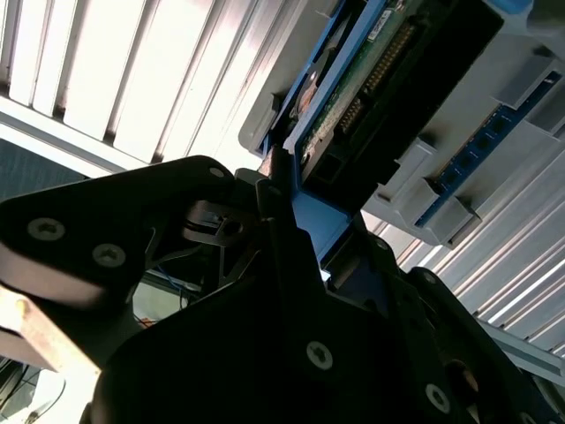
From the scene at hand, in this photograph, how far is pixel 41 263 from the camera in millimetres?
63

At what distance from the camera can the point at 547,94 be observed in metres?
0.245

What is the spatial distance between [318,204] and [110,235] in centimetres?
6.8

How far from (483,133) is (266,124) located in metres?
0.160

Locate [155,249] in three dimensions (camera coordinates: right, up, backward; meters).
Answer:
(-0.035, -0.011, -0.098)

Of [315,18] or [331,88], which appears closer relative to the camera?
[331,88]

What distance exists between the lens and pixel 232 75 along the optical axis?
0.252 m

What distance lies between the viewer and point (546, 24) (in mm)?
114

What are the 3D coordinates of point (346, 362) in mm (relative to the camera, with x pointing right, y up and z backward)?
(13, -30, -67)

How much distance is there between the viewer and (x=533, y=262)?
338 millimetres

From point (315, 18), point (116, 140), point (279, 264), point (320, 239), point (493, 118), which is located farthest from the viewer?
point (116, 140)

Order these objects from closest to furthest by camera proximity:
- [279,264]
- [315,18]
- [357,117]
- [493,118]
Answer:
1. [279,264]
2. [357,117]
3. [315,18]
4. [493,118]

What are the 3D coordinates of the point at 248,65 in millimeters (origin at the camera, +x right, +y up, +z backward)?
(-23, 103, -248)

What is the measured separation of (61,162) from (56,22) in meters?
0.106

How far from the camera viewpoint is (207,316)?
0.227 feet

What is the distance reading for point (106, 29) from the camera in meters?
0.237

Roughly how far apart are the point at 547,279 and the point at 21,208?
43.1 cm

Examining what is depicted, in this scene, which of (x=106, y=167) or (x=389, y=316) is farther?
(x=106, y=167)

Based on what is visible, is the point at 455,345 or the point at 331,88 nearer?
the point at 455,345

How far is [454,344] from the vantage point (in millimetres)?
98

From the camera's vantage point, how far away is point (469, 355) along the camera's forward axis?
0.095m

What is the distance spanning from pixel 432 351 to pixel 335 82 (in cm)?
10.3

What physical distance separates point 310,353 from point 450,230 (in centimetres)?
25.9
